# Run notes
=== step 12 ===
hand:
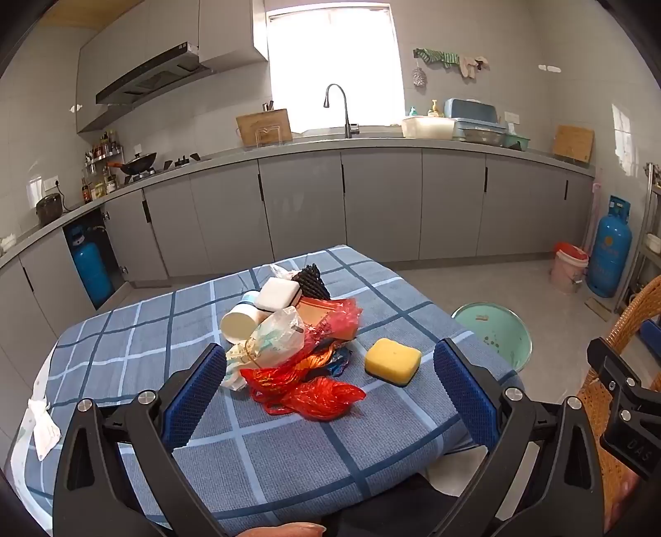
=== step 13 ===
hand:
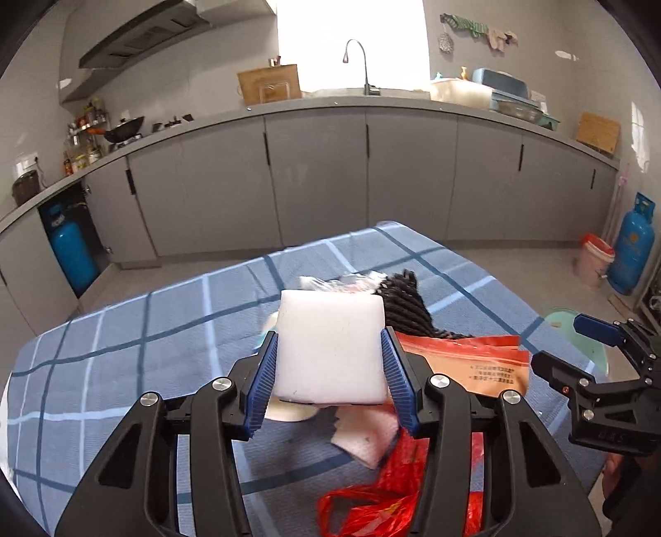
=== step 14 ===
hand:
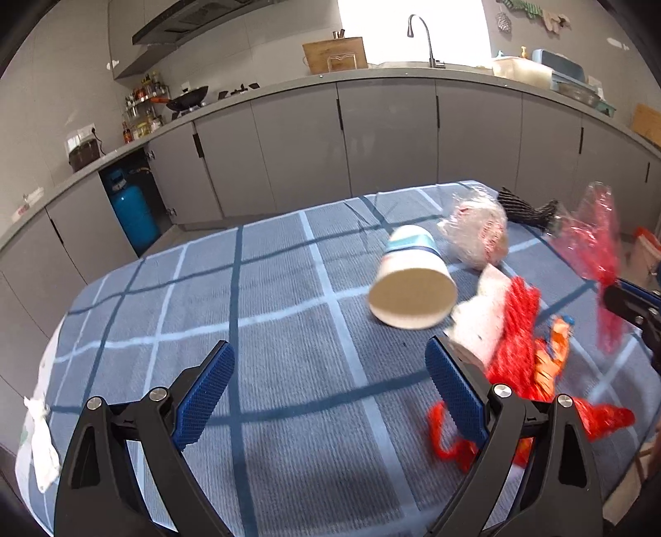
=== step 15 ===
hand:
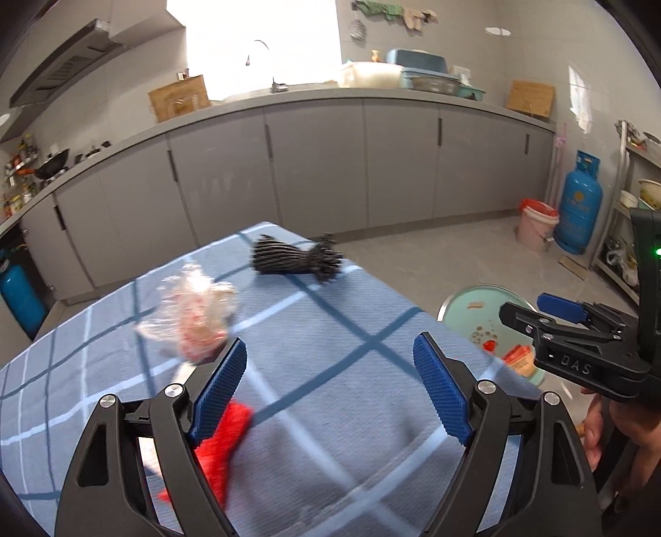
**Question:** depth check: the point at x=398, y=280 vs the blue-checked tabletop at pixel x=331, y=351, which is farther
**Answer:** point at x=398, y=280

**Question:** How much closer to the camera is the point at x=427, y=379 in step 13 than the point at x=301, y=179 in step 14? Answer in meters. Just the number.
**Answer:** 1.141

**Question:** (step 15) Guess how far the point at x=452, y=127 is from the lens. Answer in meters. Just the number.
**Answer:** 1.037

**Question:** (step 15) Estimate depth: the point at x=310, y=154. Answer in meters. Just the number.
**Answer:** 1.005

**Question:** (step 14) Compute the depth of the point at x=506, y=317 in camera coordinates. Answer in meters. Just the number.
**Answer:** 0.173

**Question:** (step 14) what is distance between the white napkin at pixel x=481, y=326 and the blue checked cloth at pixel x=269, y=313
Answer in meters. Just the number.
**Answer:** 0.196

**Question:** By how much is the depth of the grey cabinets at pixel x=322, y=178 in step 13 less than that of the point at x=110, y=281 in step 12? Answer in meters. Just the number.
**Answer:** 0.368

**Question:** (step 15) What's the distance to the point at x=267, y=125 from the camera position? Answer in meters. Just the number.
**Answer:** 0.891

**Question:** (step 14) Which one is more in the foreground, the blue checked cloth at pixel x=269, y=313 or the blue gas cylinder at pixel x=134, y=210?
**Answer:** blue checked cloth

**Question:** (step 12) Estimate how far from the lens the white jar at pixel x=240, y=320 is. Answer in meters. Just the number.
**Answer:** 0.374

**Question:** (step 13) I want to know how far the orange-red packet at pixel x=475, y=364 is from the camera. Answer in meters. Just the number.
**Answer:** 0.155

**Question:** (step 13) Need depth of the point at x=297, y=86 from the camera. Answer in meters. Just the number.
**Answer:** 1.156

